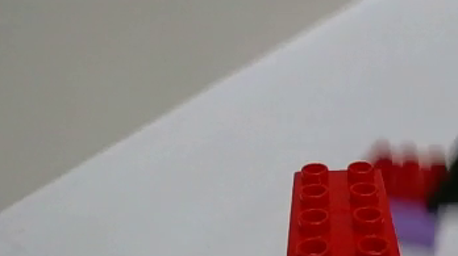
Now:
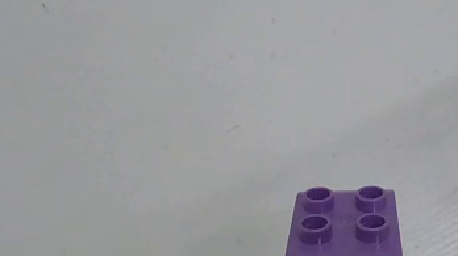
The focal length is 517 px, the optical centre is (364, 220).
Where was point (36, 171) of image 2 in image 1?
out of view
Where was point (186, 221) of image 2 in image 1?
out of view
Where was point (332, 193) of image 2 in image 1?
moved
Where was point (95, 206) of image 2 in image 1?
out of view
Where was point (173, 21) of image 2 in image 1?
[124, 243]
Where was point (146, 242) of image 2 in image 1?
out of view
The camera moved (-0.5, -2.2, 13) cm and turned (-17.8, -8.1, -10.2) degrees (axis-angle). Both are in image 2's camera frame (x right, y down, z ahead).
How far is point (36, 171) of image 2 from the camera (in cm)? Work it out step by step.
In image 1: out of view, so can't triangulate
Depth ≈ 39.5 cm
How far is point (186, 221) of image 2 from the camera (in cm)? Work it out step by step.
In image 1: out of view, so can't triangulate
Depth ≈ 36.3 cm
